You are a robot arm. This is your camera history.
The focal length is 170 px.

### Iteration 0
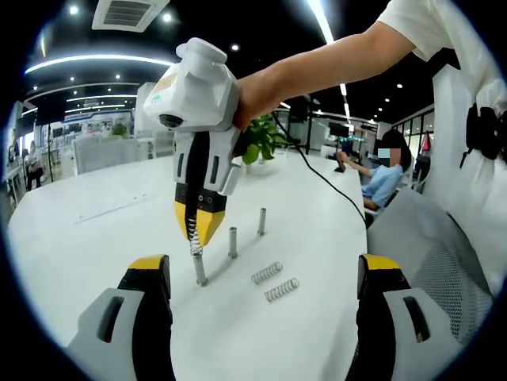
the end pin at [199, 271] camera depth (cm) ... 19.2
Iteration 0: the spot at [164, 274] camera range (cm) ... 7.4

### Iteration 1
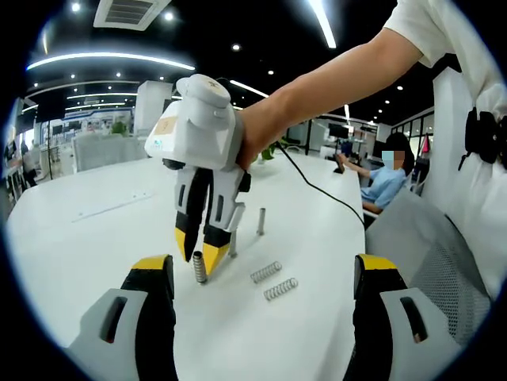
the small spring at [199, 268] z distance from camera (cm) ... 19.2

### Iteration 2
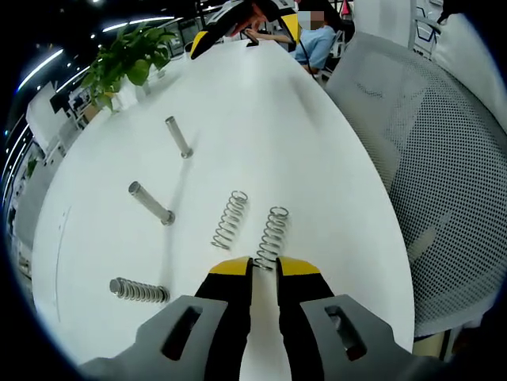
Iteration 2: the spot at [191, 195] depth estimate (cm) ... 16.8
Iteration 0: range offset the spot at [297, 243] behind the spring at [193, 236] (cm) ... 15.1

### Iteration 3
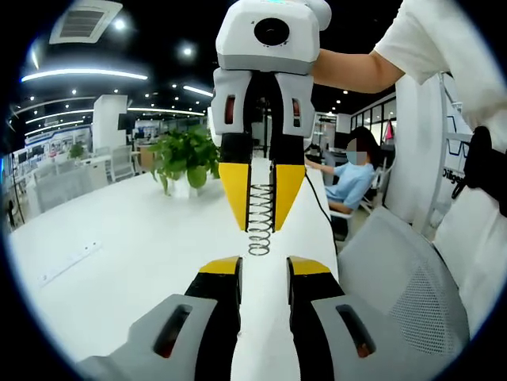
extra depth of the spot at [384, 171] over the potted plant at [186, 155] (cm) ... 165.7
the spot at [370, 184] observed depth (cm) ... 88.5

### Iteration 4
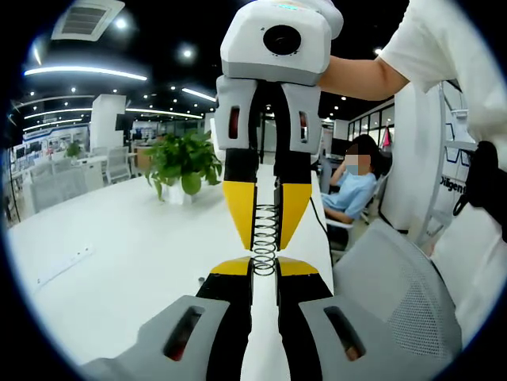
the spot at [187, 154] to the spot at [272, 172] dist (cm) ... 95.1
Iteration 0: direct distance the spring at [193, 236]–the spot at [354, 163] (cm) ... 147.9

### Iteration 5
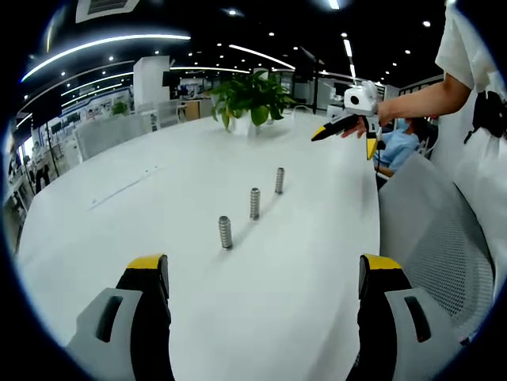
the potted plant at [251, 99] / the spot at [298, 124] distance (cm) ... 55.6
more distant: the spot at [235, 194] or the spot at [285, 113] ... spot at [285, 113]
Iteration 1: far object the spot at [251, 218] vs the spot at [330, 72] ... spot at [251, 218]
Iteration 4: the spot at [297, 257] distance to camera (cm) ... 39.2
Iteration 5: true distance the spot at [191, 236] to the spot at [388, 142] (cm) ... 129.4
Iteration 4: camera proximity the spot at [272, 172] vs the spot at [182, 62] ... spot at [272, 172]
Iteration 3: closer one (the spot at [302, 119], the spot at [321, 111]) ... spot at [302, 119]
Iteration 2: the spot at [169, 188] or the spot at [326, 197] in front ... spot at [326, 197]
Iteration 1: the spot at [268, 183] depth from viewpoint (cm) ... 70.5
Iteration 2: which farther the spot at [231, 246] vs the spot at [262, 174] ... spot at [262, 174]
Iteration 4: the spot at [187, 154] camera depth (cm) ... 55.0
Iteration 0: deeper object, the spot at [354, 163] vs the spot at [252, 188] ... spot at [354, 163]
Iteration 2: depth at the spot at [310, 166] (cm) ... 17.5
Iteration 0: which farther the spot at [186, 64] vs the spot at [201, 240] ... spot at [201, 240]
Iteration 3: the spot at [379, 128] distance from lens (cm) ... 373.9
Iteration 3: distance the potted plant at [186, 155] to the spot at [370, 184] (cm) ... 101.0
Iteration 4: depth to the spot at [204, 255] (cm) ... 36.9
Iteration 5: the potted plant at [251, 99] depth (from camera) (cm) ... 61.2
